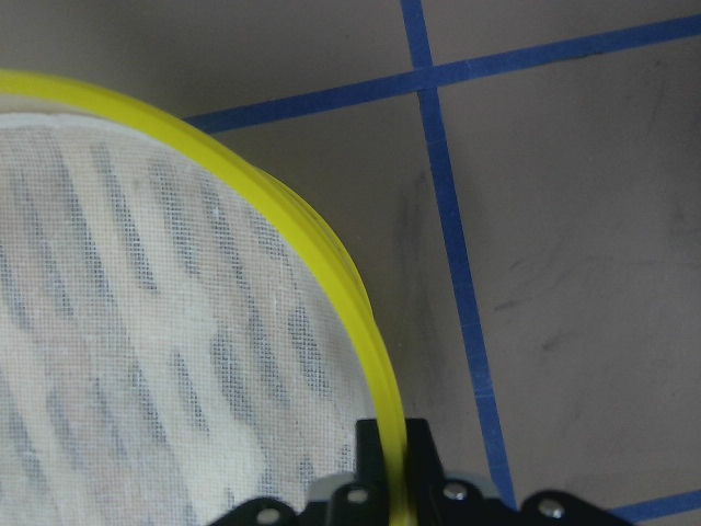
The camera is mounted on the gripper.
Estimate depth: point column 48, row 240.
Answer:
18.3 centimetres.
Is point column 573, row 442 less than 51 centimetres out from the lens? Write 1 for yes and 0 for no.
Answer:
1
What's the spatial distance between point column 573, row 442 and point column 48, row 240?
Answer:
25.7 centimetres.
